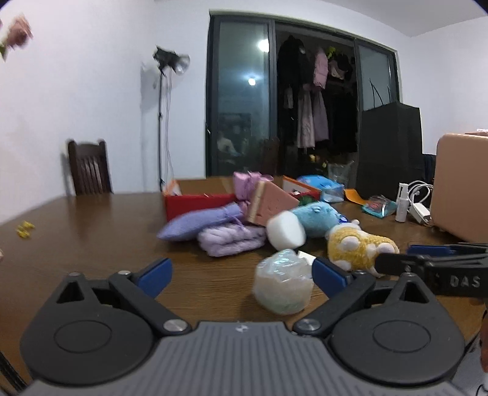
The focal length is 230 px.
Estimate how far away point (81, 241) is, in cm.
35.1
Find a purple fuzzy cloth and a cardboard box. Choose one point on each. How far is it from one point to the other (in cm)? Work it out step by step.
Purple fuzzy cloth: at (227, 239), depth ≈ 32.5 cm
Cardboard box: at (183, 197), depth ≈ 41.7 cm
Offset in the image plane ≈ 11.0 cm
Depth offset = 41.7 − 32.5 = 9.2 cm
Straight-line distance = √(offset in the image plane² + depth offset²) = √(11.0² + 9.2²) = 14.3 cm
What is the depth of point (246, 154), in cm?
221.9
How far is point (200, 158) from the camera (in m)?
2.012
